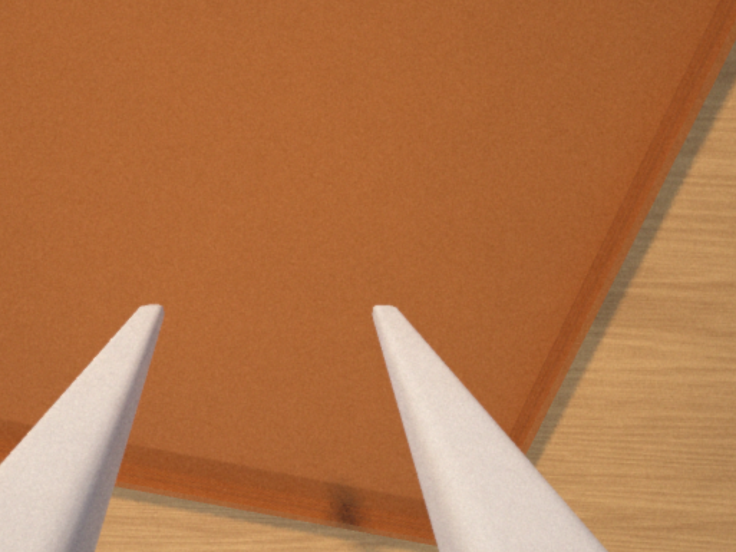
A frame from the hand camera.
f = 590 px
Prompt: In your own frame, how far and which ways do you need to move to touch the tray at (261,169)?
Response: 0 centimetres left, 1 centimetre up and 8 centimetres forward

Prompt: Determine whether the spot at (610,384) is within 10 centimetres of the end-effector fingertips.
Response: no

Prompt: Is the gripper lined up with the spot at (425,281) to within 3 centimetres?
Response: no

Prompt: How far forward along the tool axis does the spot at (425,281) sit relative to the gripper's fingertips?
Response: 8 centimetres

